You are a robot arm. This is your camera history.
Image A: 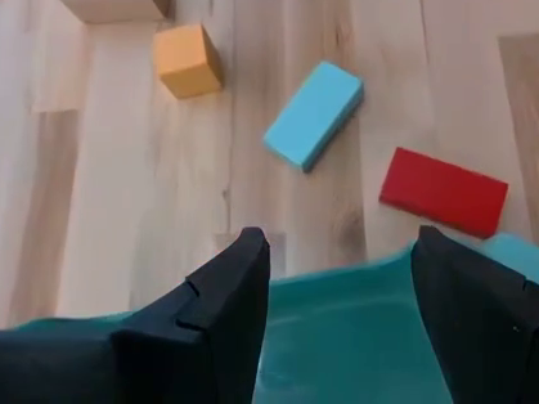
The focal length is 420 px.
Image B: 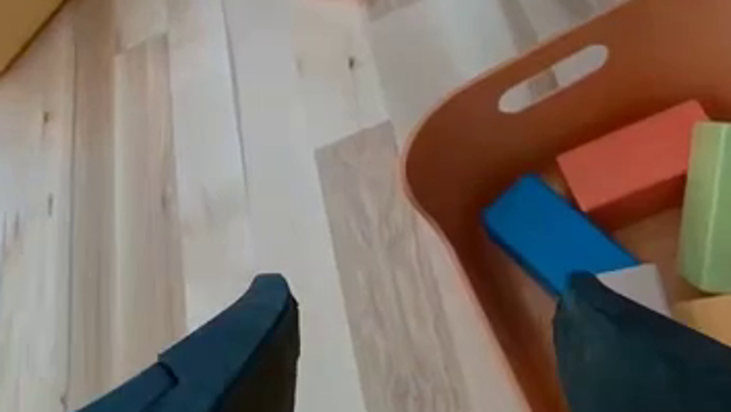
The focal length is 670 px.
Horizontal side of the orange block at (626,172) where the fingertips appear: left
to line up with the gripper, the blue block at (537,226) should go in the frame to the left.
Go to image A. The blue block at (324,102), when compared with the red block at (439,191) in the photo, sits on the left.
